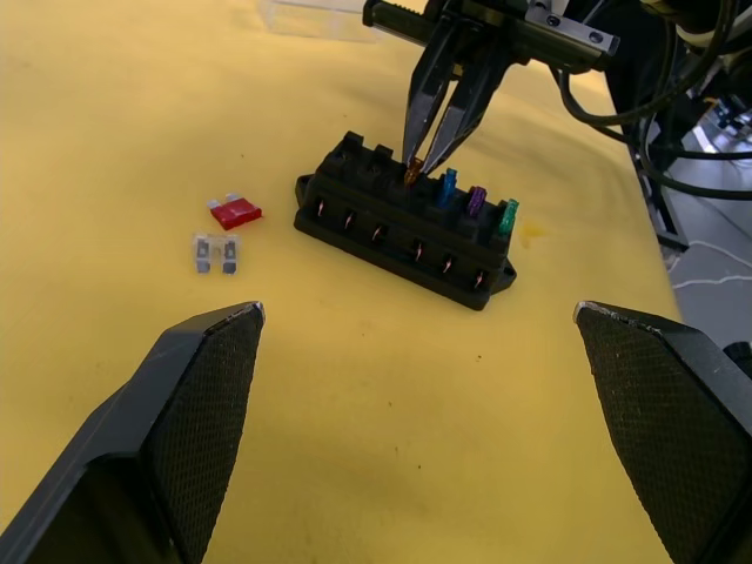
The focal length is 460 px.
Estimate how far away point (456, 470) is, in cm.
15.8
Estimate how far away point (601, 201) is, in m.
0.308
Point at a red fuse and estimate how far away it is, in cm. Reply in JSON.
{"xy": [236, 212], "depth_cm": 20.7}
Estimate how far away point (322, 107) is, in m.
0.297
